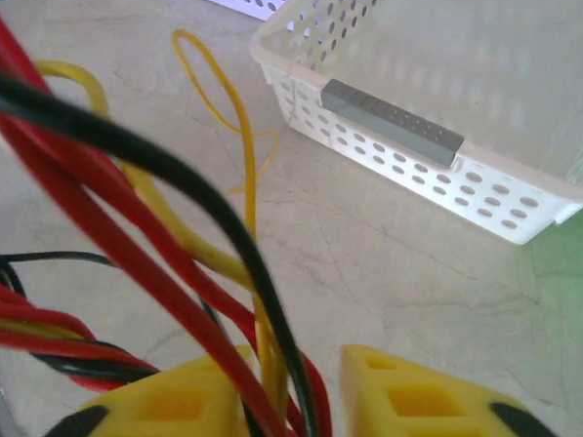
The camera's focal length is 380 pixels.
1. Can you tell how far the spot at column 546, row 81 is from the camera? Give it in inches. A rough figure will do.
Estimated at 11 in.
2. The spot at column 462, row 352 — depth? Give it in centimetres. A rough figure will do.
Its depth is about 22 cm.
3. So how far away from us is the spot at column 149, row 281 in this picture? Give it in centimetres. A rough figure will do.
I'd estimate 5 cm.
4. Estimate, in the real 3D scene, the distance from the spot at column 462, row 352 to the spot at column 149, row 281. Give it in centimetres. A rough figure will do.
Straight line: 22 cm.
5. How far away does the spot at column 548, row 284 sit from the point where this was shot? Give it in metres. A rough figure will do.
The camera is 0.23 m from the spot at column 548, row 284.
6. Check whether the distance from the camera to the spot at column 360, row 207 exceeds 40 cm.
no
